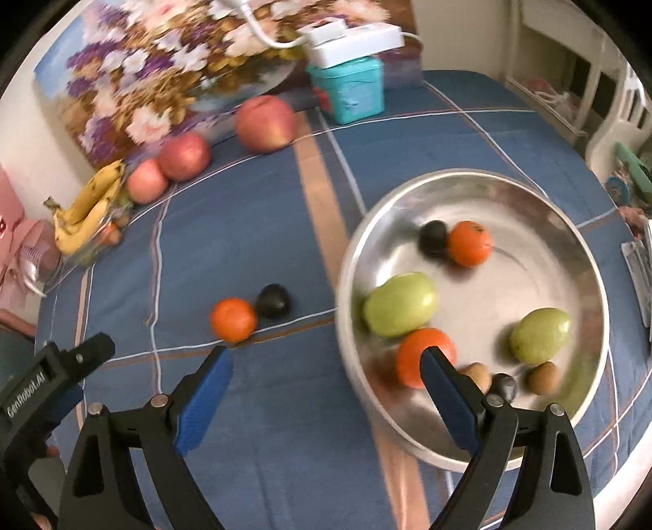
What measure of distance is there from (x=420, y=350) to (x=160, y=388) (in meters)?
0.235

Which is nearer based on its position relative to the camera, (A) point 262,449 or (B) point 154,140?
(A) point 262,449

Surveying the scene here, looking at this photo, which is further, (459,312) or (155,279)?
(155,279)

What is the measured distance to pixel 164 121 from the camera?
268 millimetres

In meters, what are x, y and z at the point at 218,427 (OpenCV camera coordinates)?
(-0.088, 0.122, 0.168)

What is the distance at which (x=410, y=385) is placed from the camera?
0.144 m

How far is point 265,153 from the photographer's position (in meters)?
0.277

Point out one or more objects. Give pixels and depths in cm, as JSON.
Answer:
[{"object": "dark plum", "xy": [274, 301], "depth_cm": 18.3}, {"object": "steel bowl", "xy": [503, 279], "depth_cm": 16.8}, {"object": "teal box", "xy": [350, 91], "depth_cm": 23.5}]

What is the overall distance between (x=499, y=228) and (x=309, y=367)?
0.201 m

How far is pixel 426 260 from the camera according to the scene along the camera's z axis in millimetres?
188

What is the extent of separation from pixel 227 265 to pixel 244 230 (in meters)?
0.037

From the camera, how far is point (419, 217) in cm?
19.2

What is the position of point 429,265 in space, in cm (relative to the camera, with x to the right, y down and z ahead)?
(8.3, -1.2, 18.6)

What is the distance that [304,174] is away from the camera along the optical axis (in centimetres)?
24.3

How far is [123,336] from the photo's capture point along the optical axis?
22.4 centimetres

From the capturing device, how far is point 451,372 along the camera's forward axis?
83mm

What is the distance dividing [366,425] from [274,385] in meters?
0.075

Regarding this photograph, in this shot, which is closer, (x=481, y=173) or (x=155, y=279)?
(x=481, y=173)
